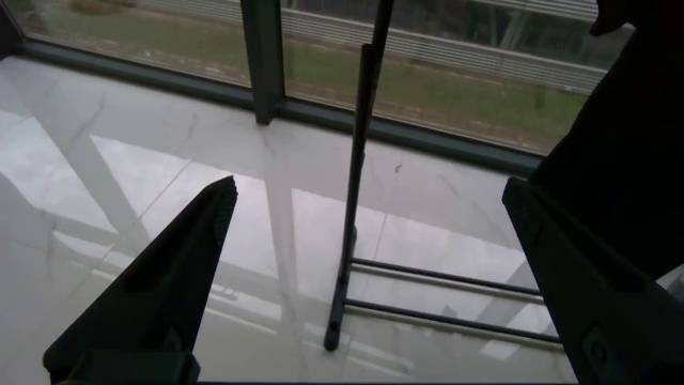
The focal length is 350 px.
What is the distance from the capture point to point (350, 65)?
1.410 meters

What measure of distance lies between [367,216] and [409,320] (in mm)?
384

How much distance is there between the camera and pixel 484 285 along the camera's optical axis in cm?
106.6

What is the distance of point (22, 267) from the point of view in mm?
971

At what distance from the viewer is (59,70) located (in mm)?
1695

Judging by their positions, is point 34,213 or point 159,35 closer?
point 34,213

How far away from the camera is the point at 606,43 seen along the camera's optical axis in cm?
109.7

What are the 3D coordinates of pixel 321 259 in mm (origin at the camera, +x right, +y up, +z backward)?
(-47, -206, -1112)

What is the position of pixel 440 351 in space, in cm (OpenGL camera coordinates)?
(29.1, -43.3, -95.4)

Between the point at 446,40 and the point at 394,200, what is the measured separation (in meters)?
0.605

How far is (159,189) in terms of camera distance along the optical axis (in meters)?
1.191

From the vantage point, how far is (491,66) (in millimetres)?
1253

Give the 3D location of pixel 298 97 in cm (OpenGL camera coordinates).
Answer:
(-17.2, 44.9, -159.8)

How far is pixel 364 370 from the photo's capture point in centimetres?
90.6

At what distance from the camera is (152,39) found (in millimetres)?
1556

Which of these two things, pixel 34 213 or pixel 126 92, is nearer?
pixel 34 213

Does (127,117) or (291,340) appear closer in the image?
(291,340)

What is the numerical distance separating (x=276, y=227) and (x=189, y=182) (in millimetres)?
362

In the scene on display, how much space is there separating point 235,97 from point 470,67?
0.991 meters

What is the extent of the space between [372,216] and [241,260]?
0.472 metres

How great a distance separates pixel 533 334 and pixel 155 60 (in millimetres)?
1885
